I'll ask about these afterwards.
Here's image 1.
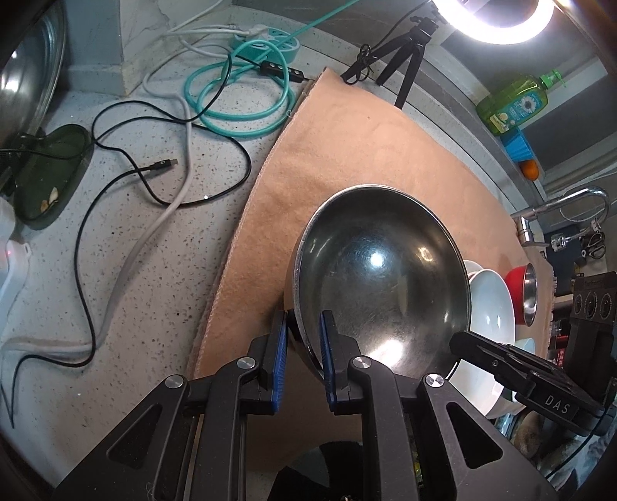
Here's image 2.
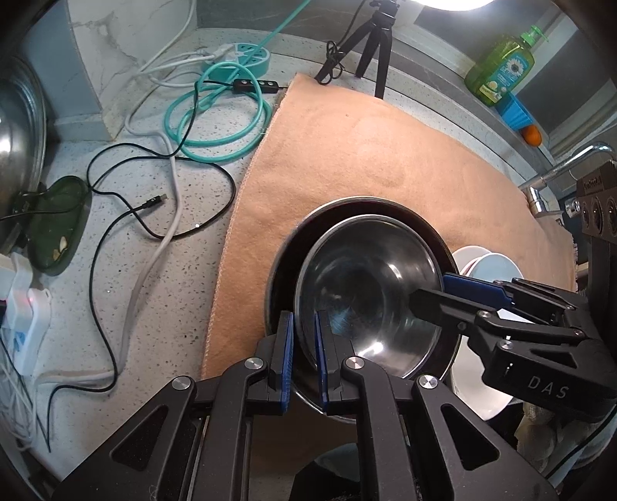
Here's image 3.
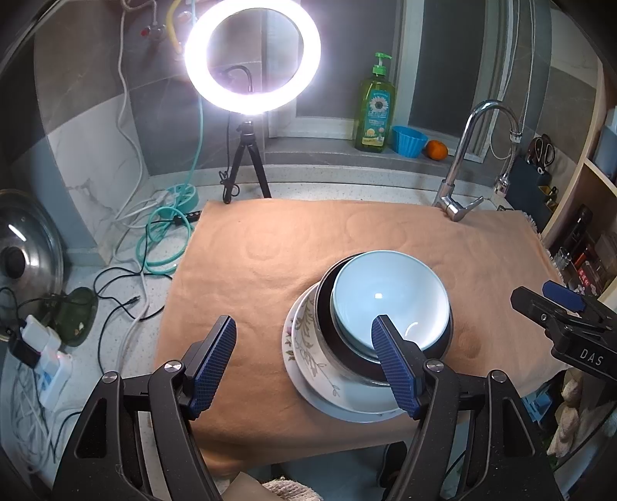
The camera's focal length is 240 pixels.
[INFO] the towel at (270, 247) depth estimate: 39.9 cm
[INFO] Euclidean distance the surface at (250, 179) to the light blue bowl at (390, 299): 51.0 cm
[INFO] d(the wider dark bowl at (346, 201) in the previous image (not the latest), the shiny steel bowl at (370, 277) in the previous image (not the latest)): 5.5 cm
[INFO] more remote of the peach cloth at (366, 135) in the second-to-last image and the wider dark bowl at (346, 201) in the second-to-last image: the peach cloth
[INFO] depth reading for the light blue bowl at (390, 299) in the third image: 22.2 cm
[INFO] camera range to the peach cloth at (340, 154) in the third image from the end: 23.1 cm
